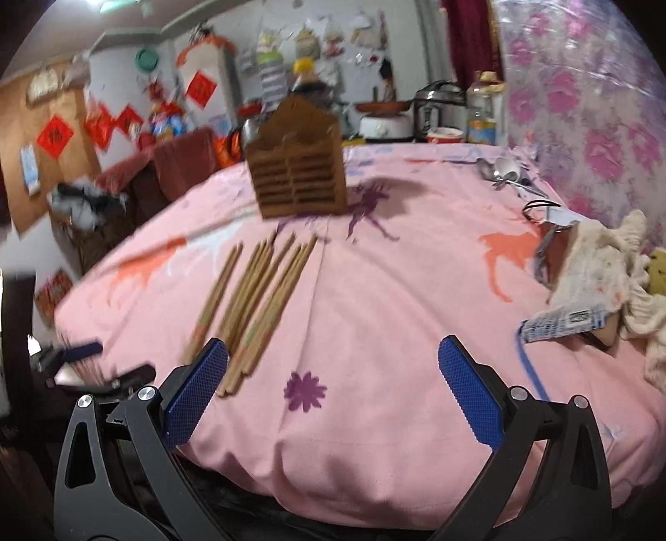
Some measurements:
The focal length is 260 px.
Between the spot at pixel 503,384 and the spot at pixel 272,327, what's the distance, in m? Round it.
0.17m.
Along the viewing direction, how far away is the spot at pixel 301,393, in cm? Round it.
15cm.
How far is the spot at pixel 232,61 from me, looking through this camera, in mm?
1765mm.
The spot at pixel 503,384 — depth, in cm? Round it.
7cm.
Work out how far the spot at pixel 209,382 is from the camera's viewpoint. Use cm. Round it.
9cm.
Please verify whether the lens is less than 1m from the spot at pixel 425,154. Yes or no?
Yes.
